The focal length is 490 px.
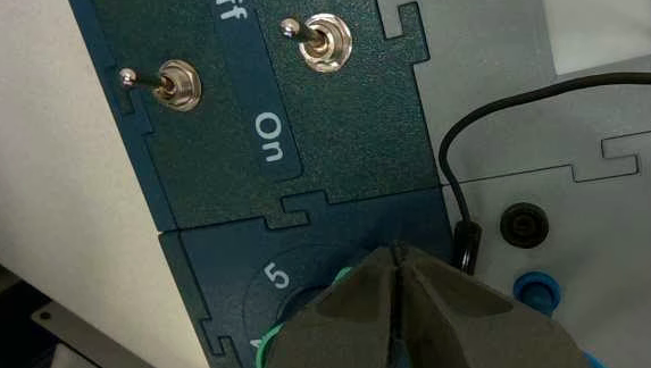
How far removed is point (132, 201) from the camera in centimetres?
30.8

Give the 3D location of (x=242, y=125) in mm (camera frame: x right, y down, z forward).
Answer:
(-27, -19, 162)

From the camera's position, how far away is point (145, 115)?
17.4 cm

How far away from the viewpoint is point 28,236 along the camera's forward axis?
35.0 centimetres

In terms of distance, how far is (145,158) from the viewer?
0.180 m

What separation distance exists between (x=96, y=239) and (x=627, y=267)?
0.307 meters

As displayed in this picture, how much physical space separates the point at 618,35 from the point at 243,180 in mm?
121

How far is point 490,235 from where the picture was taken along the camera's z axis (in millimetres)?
144

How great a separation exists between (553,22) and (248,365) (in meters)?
0.163

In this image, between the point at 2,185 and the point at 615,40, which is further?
the point at 2,185

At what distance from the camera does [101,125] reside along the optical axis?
0.975 feet

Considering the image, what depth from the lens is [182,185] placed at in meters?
0.178

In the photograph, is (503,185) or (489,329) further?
(503,185)

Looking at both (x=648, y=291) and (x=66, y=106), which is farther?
(x=66, y=106)

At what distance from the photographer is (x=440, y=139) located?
141 millimetres

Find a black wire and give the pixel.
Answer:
(568, 86)

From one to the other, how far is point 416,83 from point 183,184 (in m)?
0.091

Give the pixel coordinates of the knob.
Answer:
[263,354]

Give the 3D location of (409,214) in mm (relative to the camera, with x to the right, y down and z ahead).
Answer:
(27, 9, 151)
